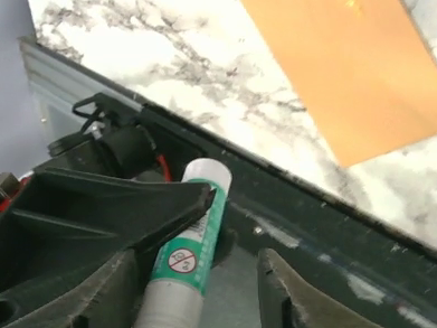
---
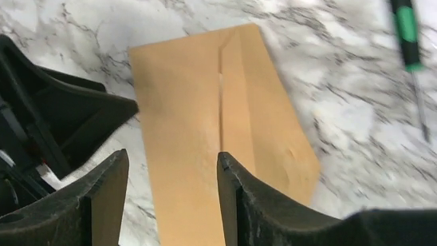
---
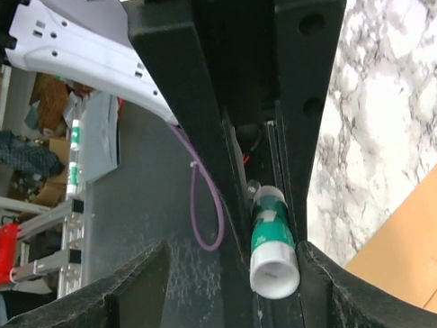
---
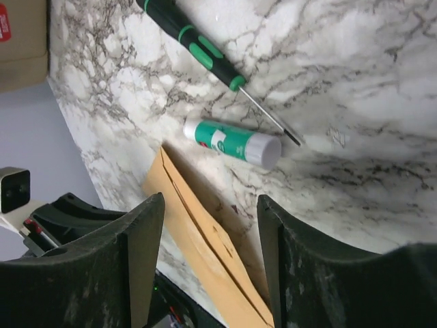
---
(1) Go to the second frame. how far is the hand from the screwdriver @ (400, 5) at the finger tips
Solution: About 171 mm
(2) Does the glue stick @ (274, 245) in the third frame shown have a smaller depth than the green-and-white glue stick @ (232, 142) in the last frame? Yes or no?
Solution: Yes
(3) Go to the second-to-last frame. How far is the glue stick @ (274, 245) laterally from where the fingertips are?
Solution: Right by 18 mm
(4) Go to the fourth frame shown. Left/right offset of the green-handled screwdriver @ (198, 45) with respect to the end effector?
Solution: Left by 7 mm
